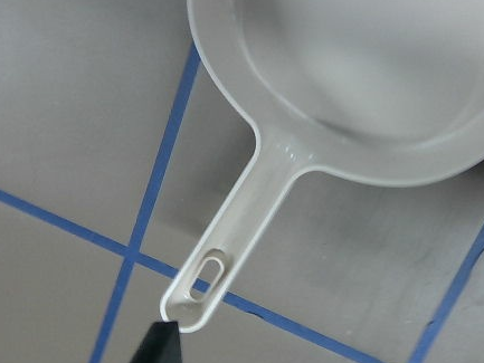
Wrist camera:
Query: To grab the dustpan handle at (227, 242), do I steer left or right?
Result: Left
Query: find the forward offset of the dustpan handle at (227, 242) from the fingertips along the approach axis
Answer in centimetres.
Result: 18.3 centimetres
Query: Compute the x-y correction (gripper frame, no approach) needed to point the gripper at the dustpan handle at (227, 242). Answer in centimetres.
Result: Left: 6.3 centimetres and down: 3.0 centimetres
